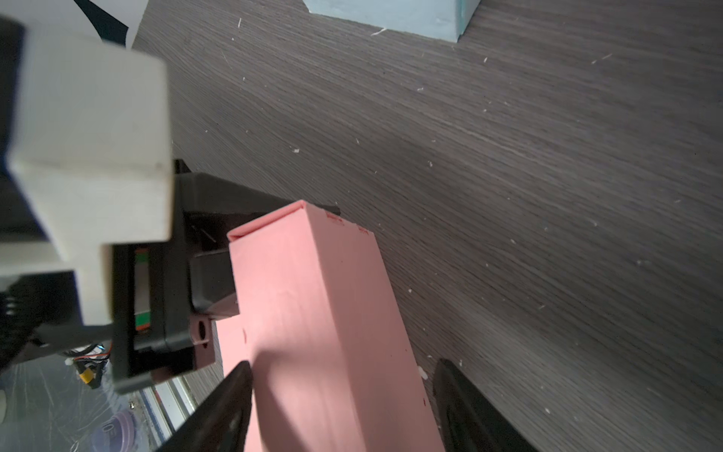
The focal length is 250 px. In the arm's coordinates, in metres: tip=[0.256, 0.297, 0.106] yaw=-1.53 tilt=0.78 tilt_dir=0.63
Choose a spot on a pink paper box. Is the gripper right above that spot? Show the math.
Pink paper box: at (317, 332)
Spot straight below the gripper: (342, 372)
Error right in the picture ≈ -0.003 m
Error up in the picture ≈ 0.015 m
Picture right, in the arm's axes = (cos(yaw), sin(yaw)) = (cos(-1.53), sin(-1.53)) = (0.041, -0.999)
Picture up, in the arm's axes = (-sin(yaw), cos(yaw)) = (0.999, 0.041)
Move = error right × picture right + error up × picture up = -0.003 × (0.041, -0.999) + 0.015 × (0.999, 0.041) = (0.015, 0.004) m
Target = tip + move = (0.256, 0.297) + (0.015, 0.004) = (0.271, 0.301) m
Distance to move = √(0.015² + 0.004²) = 0.016 m
Lined up (within 0.02 m)? 0.016 < 0.02, so yes
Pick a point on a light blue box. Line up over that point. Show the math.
Light blue box: at (438, 19)
Spot straight below the gripper: (342, 372)
Error right in the picture ≈ 0.035 m
Error up in the picture ≈ 0.188 m
Picture right, in the arm's axes = (cos(yaw), sin(yaw)) = (cos(-1.53), sin(-1.53)) = (0.041, -0.999)
Picture up, in the arm's axes = (-sin(yaw), cos(yaw)) = (0.999, 0.041)
Move = error right × picture right + error up × picture up = 0.035 × (0.041, -0.999) + 0.188 × (0.999, 0.041) = (0.189, -0.027) m
Target = tip + move = (0.256, 0.297) + (0.189, -0.027) = (0.445, 0.270) m
Distance to move = √(0.189² + (-0.027)²) = 0.191 m
Already lined up (within 0.02 m)? 0.191 ≥ 0.02, so no
